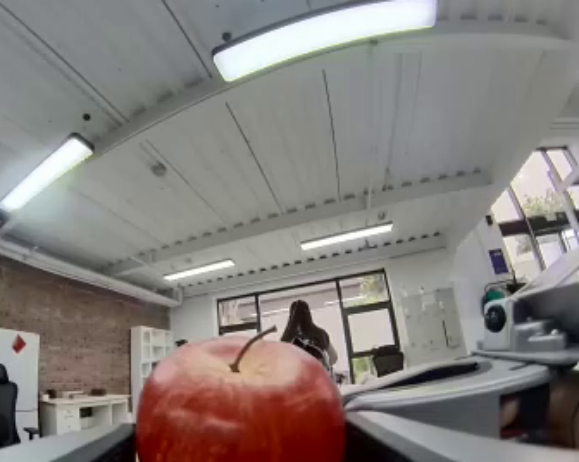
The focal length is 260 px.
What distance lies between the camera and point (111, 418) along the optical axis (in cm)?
208.2

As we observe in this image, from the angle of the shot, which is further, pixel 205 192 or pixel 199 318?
pixel 199 318

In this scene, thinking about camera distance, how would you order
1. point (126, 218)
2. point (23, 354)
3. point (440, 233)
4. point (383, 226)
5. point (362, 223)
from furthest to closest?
point (440, 233), point (362, 223), point (383, 226), point (126, 218), point (23, 354)

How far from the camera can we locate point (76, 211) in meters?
2.157

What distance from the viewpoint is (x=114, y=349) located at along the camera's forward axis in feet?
9.879

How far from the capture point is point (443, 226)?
4117 millimetres

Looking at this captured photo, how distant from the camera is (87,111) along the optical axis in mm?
1391

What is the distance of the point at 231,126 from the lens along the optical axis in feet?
6.251

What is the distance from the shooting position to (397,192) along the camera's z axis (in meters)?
2.953

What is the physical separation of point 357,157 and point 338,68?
95.0 centimetres

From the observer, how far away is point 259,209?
9.667 feet

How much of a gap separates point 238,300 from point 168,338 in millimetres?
1514

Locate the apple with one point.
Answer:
(238, 435)

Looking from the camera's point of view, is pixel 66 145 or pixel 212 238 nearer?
pixel 66 145

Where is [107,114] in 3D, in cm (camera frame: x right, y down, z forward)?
(-116.5, -86.6, 147.6)

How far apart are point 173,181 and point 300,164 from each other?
1.167 m

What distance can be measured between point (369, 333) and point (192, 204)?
3460mm

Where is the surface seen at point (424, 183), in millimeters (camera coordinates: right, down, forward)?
(1519, -568, 2932)
